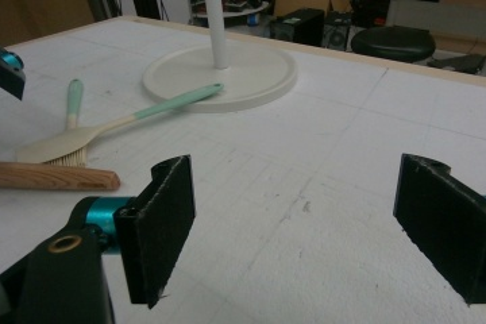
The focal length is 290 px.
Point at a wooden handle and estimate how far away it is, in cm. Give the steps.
Location: (8, 174)
Opposite edges: (48, 188), (49, 165)
Apparent size = sqrt((49 - 48)**2 + (188 - 165)**2) = 23 px
Physical size ~ 1.8 cm
Distance from the camera = focal length * physical size / apparent size = 290 * 1.8 / 23 = 22.7 cm
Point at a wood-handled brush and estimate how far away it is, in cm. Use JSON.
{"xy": [54, 147], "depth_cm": 27.0}
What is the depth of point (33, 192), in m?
0.238
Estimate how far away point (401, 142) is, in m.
0.281
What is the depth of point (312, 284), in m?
0.175
